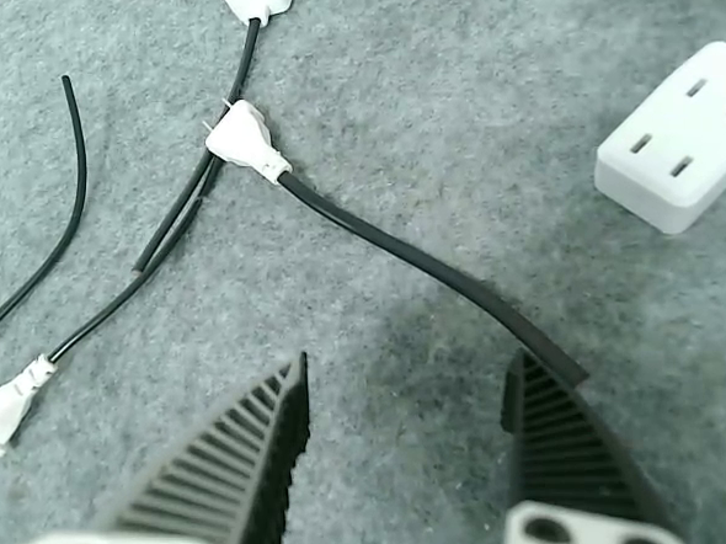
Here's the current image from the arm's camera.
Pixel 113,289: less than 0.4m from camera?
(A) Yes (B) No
A
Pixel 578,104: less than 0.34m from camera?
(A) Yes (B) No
A
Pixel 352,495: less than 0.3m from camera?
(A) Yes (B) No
A
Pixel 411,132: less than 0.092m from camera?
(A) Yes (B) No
B
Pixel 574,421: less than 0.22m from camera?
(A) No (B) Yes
B
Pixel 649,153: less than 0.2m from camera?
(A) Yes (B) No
A
